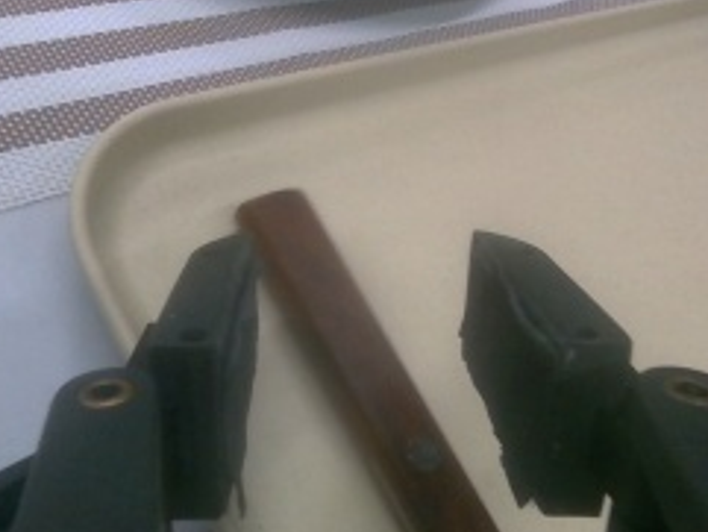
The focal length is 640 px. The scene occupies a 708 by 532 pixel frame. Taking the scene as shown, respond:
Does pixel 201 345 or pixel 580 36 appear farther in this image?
pixel 580 36

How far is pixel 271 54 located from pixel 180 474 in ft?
0.458

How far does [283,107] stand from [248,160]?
0.059ft

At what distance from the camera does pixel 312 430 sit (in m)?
0.122

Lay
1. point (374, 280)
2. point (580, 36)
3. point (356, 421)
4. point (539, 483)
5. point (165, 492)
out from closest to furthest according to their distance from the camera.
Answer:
point (165, 492) → point (539, 483) → point (356, 421) → point (374, 280) → point (580, 36)

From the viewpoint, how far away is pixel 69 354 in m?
0.115

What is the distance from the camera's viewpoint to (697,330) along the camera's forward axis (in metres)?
0.176

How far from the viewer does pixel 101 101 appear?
0.151m

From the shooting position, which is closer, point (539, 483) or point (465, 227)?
point (539, 483)

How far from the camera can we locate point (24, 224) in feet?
0.413

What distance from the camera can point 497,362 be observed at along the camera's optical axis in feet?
0.296

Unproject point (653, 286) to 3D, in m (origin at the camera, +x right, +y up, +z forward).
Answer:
(0.080, -0.005, 0.179)

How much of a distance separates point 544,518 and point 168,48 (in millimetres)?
146

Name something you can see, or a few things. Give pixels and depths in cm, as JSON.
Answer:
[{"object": "handle", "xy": [368, 365], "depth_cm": 12.3}]

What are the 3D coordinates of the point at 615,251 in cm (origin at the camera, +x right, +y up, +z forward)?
(7.2, 0.4, 18.2)

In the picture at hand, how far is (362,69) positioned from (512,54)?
2.58 inches

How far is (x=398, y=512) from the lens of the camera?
11.6 cm

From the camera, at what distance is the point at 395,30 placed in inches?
8.33
